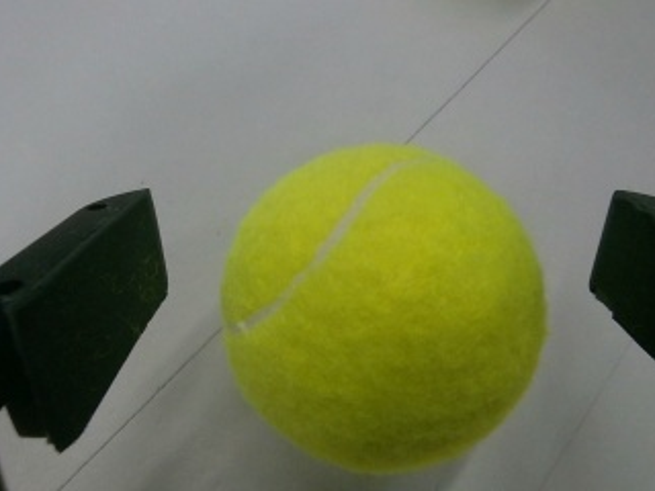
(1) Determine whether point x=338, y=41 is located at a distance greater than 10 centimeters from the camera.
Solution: Yes
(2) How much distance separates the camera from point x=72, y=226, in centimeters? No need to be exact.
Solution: 8 centimeters
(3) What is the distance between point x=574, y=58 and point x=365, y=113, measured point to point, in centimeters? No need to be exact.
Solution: 9 centimeters
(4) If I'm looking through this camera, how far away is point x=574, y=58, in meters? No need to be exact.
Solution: 0.16 meters
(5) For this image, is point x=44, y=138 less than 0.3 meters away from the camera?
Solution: Yes
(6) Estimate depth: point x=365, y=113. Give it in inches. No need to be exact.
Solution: 6 inches
